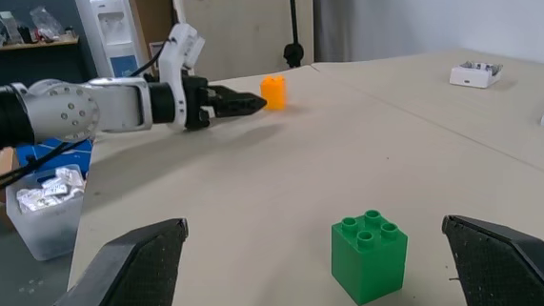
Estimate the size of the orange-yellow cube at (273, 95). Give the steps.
Physical span ≈ 4.5 cm
Edge pixels: (273, 77), (273, 110)
Span in pixels = 110 − 77 = 33 px
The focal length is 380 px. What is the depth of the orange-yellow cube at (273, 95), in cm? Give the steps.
Depth = focal length × physical span / span in pixels = 380 × 4.5 / 33 = 51.8 cm
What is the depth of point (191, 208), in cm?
32.0
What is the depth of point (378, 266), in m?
0.209
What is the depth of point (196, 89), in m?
0.458
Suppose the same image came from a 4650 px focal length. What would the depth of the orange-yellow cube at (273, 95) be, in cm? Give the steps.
Depth = focal length × physical span / span in pixels = 4650 × 4.5 / 33 = 634.1 cm
